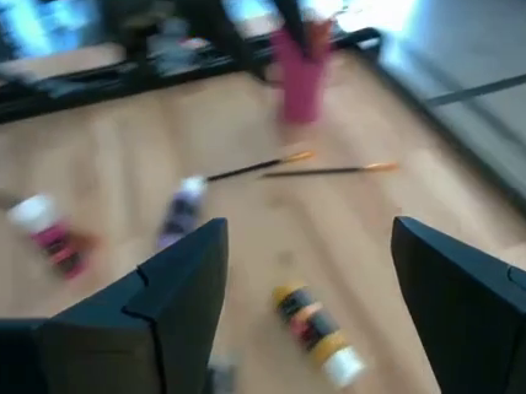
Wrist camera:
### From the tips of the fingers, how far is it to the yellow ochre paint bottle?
About 0.264 m.

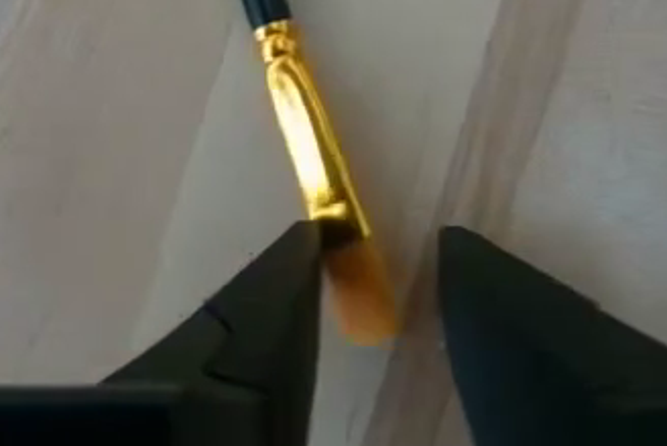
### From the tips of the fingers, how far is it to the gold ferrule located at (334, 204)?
About 0.012 m.

